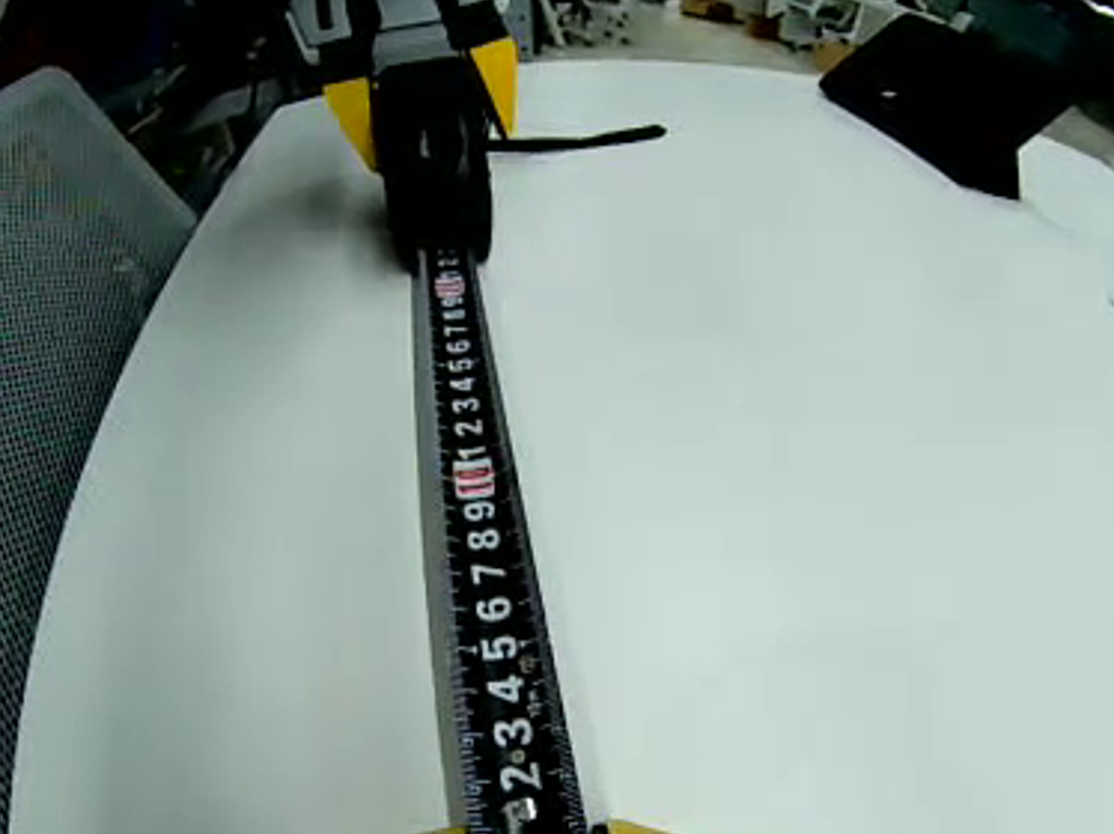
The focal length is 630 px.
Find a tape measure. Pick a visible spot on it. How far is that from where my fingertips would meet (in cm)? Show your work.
Where the fingertips would meet: pixel (556, 803), depth ≈ 12.5 cm
Tape measure: pixel (525, 820), depth ≈ 11.4 cm
Forward = object depth − fingertip depth = 11.4 − 12.5 = -1.1 cm
Right of the fingertips ≈ -0.6 cm
Down from the fingertips ≈ -0.2 cm
Total distance = √(forward² + right² + down²) = √((-1.1)² + (-0.6)² + (-0.2)²) = 1.3 cm
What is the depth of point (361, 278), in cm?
24.6
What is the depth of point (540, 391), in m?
0.20
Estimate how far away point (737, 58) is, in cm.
278.4
